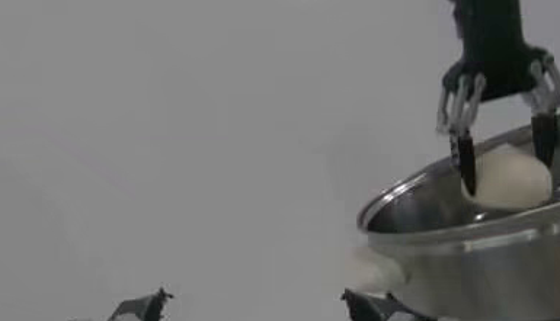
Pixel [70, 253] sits 616 millimetres from the camera.
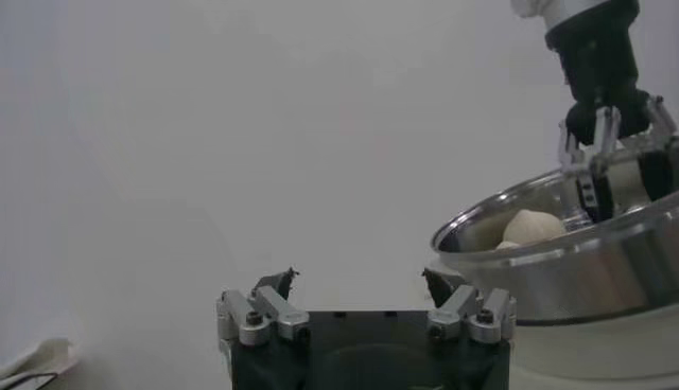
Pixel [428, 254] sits 684 millimetres from the camera.
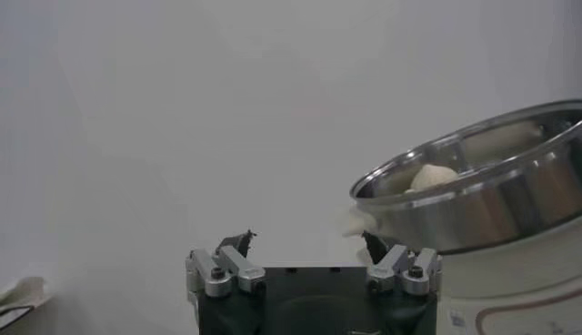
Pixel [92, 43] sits 599 millimetres from the camera.
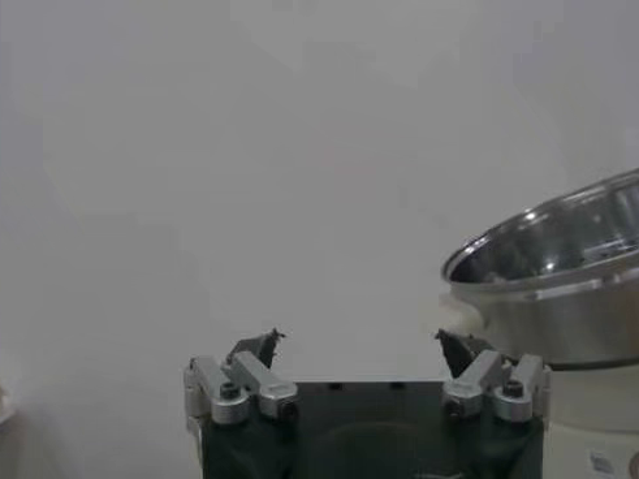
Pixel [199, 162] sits 637 millimetres from the camera.
